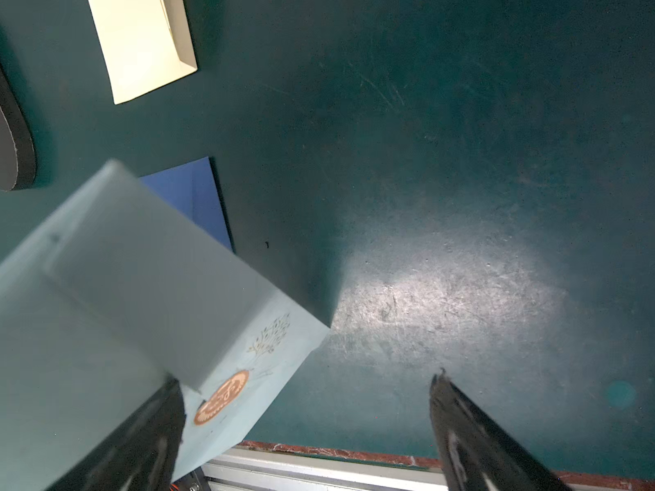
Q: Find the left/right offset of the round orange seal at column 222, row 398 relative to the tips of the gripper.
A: That's 3.9 cm to the left.
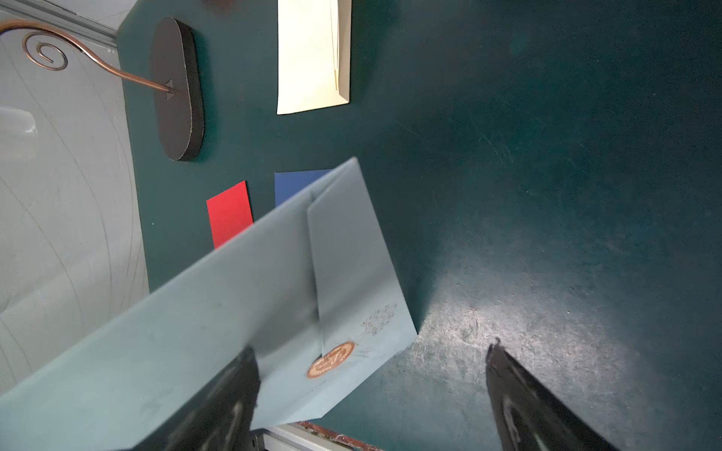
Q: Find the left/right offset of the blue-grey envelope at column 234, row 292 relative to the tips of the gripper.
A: That's 4.1 cm to the left.
